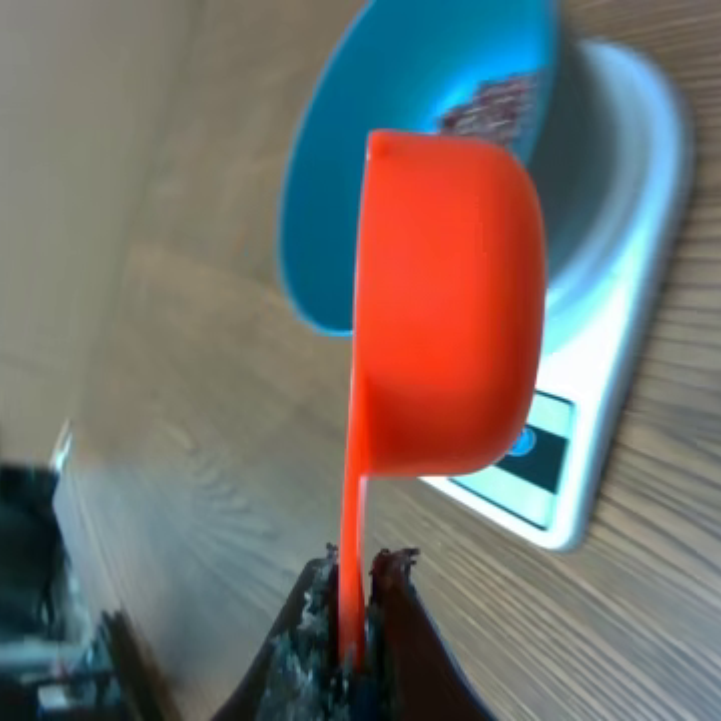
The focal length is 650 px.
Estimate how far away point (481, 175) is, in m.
0.102
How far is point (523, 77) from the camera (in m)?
0.293
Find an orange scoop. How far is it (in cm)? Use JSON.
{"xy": [449, 281], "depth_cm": 9.4}
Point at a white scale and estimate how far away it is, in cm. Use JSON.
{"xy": [609, 167], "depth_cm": 24.1}
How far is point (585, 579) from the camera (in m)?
0.264
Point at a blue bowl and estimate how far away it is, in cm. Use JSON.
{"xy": [423, 49], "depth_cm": 31.2}
